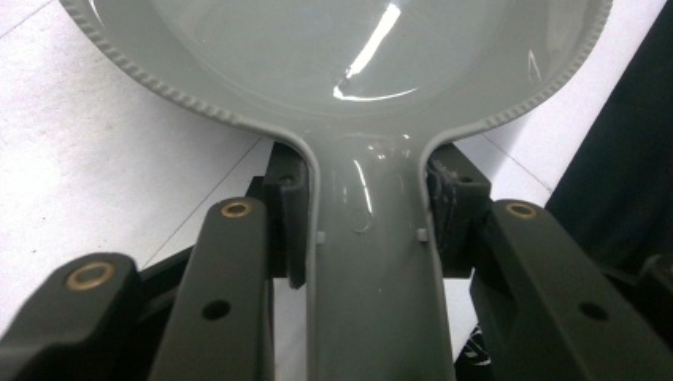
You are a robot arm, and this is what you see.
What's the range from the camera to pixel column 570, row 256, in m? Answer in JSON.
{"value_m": 0.064}
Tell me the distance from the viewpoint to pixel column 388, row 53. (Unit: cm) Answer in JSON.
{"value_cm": 11.6}
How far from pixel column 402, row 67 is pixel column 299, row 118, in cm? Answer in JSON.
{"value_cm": 4.0}
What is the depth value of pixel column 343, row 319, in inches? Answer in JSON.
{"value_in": 3.1}
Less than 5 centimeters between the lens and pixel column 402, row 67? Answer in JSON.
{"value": false}
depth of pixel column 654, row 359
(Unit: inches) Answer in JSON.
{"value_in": 1.8}
